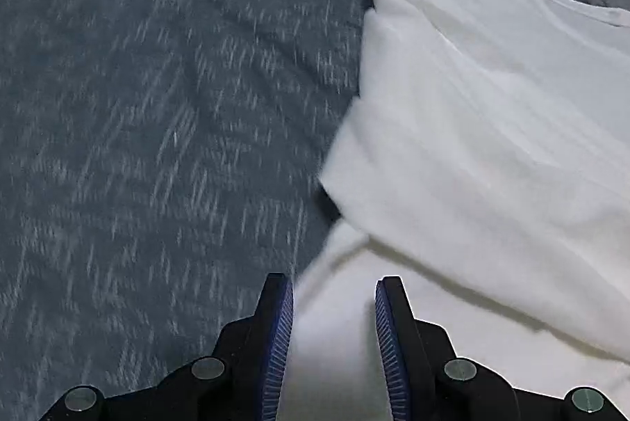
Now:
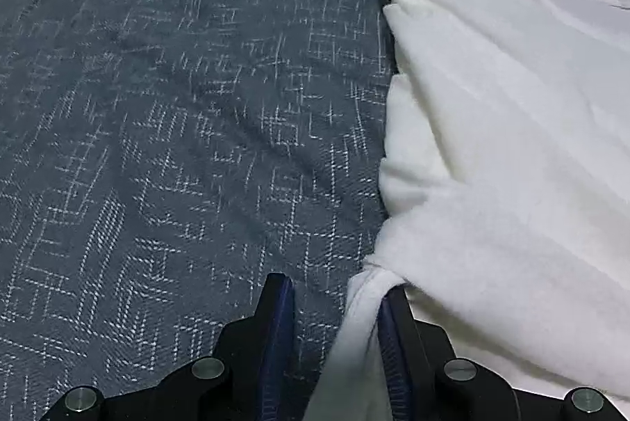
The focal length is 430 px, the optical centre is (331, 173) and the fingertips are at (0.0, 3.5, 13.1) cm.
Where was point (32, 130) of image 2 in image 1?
[107, 50]
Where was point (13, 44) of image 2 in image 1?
out of view
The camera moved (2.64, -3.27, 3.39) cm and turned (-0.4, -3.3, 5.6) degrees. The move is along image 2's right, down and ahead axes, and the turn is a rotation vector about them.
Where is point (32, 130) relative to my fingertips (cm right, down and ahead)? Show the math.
Same point in image 1: (107, 50)
Lens distortion: too large to triangulate
Depth: about 15.2 cm
Right of the camera: about -12.9 cm
Down from the camera: about -1.8 cm
Offset = (right, down, depth) - fingertips = (-12.9, -1.8, 15.2) - (0.0, 3.5, 13.1) = (-12.9, -5.3, 2.1) cm
Would closing now pinch that exact spot? no
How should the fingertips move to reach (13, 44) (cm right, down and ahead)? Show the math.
Same point in image 1: out of view, so can't triangulate
Depth: about 18.2 cm
Right of the camera: about -17.6 cm
Down from the camera: about -7.1 cm
Offset = (right, down, depth) - fingertips = (-17.6, -7.1, 18.2) - (0.0, 3.5, 13.1) = (-17.6, -10.6, 5.1) cm
Would closing now pinch that exact spot? no
